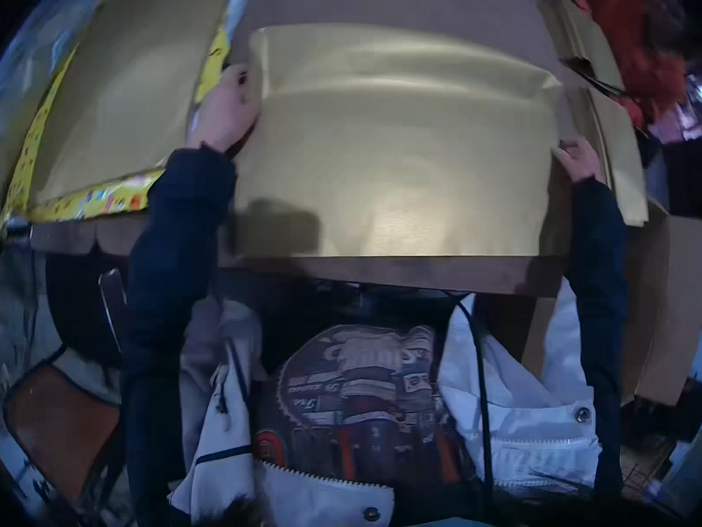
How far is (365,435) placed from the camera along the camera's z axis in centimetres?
15.9

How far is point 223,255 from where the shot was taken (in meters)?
0.32

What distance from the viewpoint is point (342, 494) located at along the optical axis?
0.12m

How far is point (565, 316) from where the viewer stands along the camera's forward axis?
0.823 ft

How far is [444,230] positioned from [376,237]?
0.290 ft

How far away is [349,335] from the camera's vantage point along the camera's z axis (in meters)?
0.28

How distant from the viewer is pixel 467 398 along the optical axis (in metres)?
0.17

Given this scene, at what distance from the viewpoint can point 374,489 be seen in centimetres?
12.6

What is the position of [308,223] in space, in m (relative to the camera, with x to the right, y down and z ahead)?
(-0.052, -0.048, 0.323)

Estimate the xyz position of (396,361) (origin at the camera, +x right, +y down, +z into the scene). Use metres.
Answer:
(0.037, 0.082, 0.213)

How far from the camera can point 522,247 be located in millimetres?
331

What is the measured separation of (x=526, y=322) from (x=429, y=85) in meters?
0.51

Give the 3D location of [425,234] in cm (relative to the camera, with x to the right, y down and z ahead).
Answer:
(9.4, -3.6, 33.0)

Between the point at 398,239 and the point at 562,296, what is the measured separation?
239 millimetres

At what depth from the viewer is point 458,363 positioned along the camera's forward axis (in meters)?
0.21
